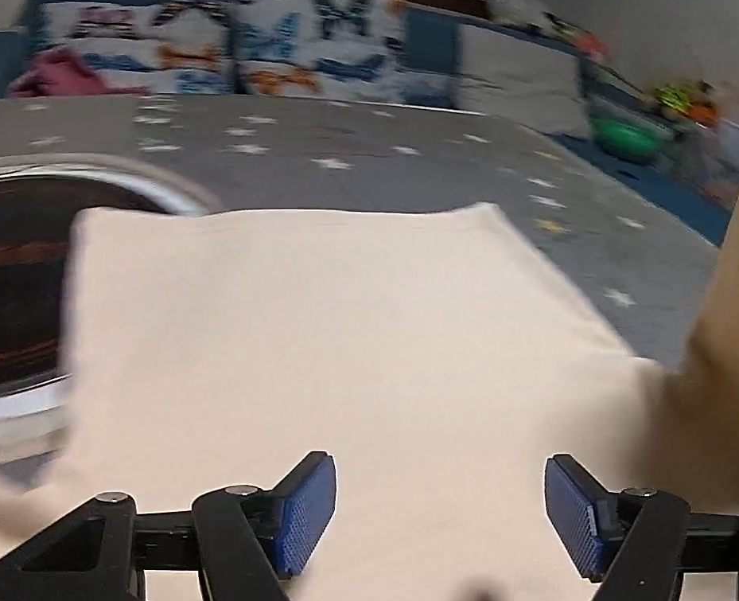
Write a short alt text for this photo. An open gripper over a plain cream cloth on a grey, star-patterned surface.
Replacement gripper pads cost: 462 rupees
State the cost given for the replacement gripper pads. 462 rupees
What distance is there between the point at 359,145 and point 380,298? Don't use digits. Two hundred seventy-one millimetres
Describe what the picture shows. A black gripper with blue pads is held open above a cream cloth spread on a grey surface with stars, with a dark round object at the left and butterfly-patterned fabric and colourful items behind.
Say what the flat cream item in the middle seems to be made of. It seems to be made of soft woven fabric.
Which is the more faraway one, the point at 359,145 or point 380,298? The point at 359,145
